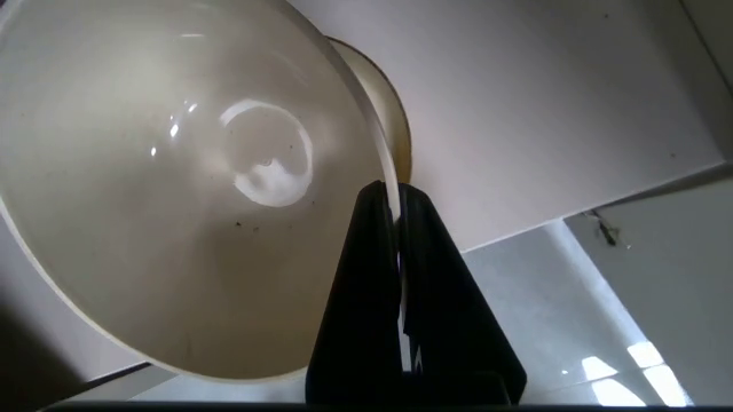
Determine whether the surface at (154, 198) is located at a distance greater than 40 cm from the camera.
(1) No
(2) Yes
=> 1
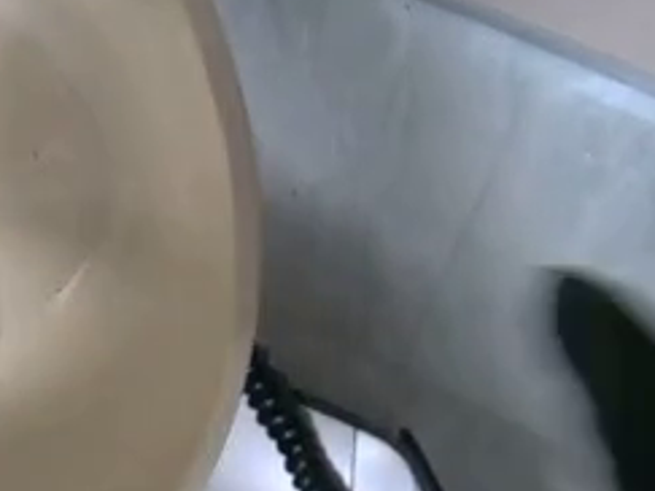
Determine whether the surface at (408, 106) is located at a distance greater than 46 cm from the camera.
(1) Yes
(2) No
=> 1
